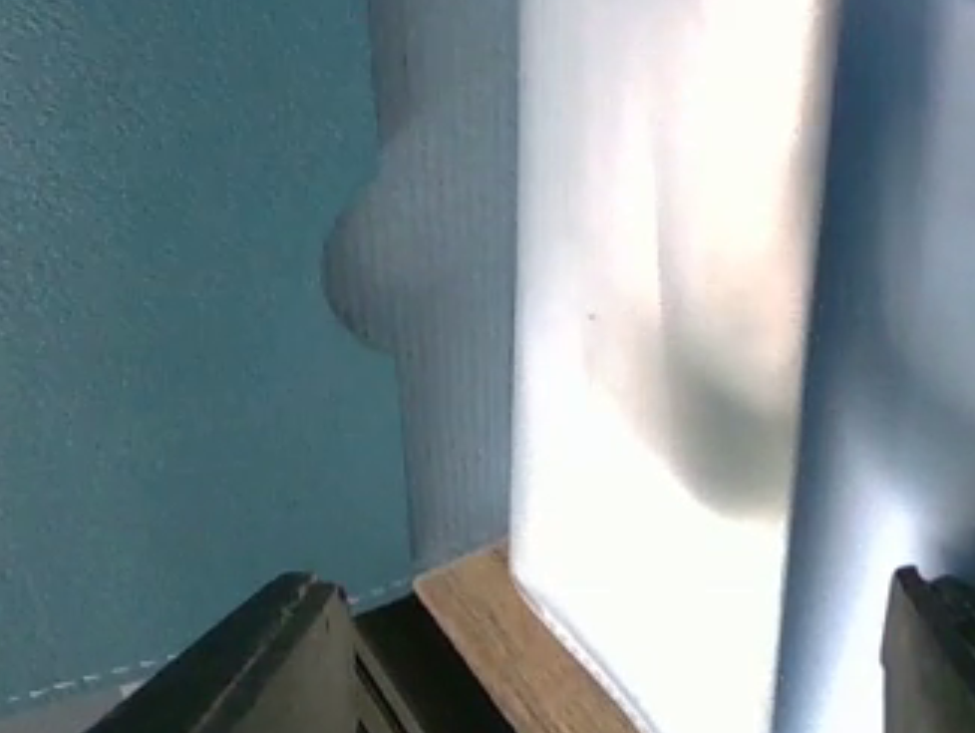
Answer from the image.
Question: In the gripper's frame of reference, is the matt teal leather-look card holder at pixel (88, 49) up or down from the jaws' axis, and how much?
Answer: up: 4.3 centimetres

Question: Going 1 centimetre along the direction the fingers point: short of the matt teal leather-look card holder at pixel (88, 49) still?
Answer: yep

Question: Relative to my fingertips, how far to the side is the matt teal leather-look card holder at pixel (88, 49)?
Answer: left: 4.5 centimetres

